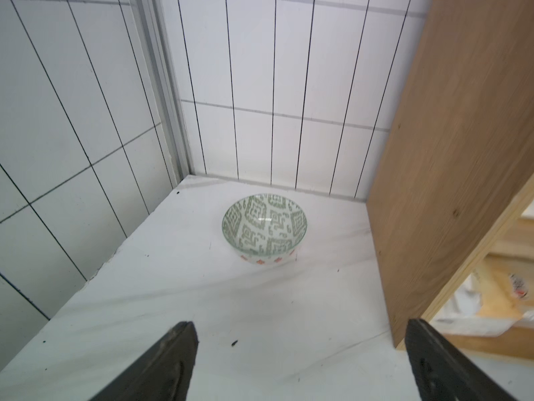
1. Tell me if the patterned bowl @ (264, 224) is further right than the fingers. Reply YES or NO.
NO.
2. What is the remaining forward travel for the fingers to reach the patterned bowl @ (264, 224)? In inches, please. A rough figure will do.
I'd say 9 inches.
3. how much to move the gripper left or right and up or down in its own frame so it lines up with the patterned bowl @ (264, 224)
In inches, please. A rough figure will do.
The gripper should go 2 inches to the left and 4 inches down.
